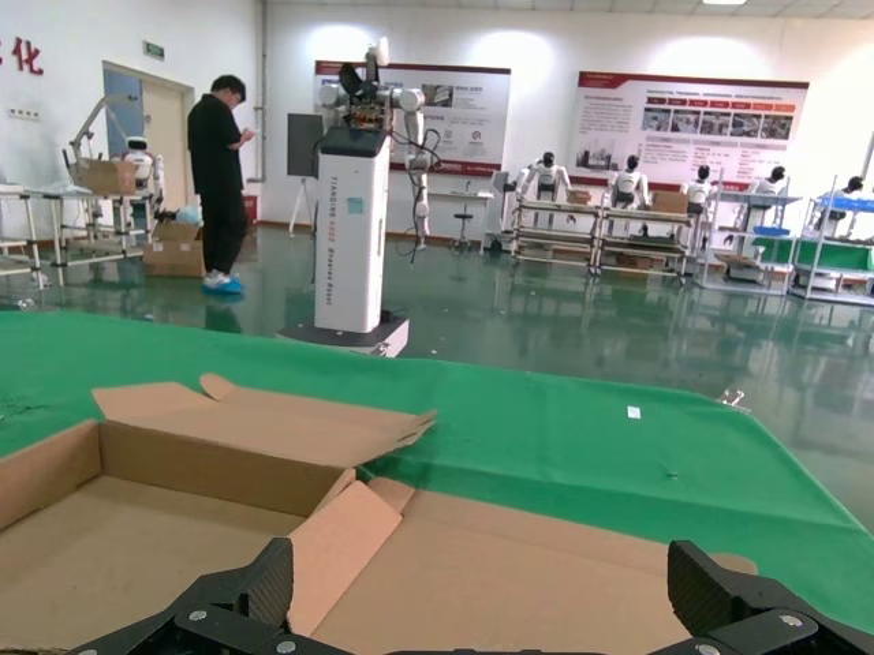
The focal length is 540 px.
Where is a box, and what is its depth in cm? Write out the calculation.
Location: (107, 178)
Opposite edges: (71, 176), (134, 176)
Span in pixels = 134 − 71 = 63 px
Real span ≈ 51.3 cm
Depth = focal length × real span / span in pixels = 540 × 51.3 / 63 = 439.7 cm
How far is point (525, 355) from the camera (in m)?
3.358
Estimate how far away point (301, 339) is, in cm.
247.0
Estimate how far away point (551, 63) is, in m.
6.324
